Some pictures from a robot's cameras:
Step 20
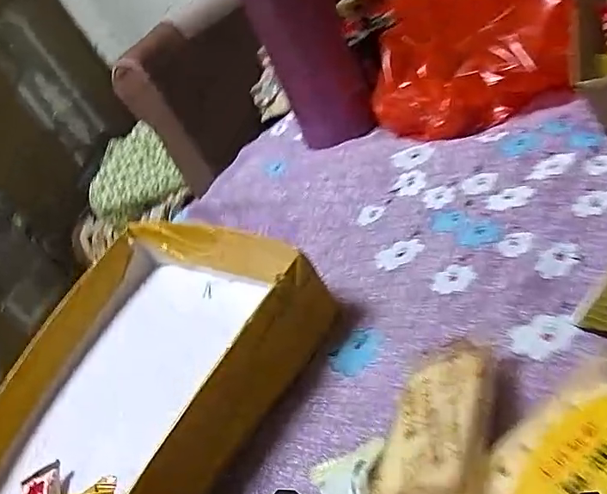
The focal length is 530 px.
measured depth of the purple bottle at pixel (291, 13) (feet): 1.2
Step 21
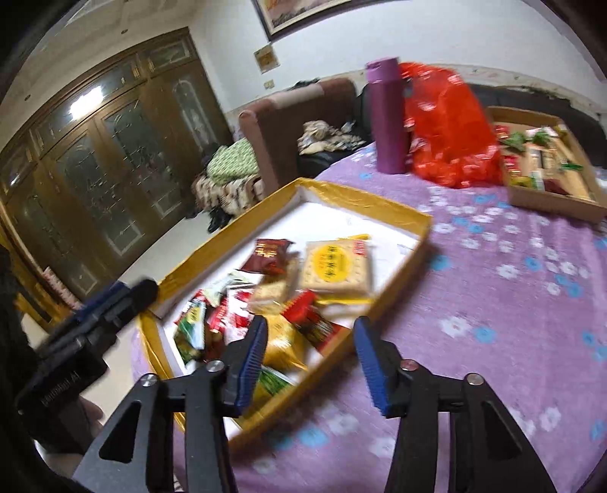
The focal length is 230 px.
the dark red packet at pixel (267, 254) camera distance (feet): 0.8
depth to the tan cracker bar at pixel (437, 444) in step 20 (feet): 0.5
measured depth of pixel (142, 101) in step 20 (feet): 4.5
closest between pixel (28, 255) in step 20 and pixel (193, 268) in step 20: pixel (193, 268) in step 20
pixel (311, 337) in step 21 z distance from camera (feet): 0.6
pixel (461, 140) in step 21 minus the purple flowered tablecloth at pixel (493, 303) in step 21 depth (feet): 0.4
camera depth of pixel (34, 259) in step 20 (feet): 9.6
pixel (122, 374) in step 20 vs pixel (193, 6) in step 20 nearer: pixel (122, 374) in step 20
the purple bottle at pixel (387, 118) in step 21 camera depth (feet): 1.1
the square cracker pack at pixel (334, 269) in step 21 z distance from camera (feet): 0.8
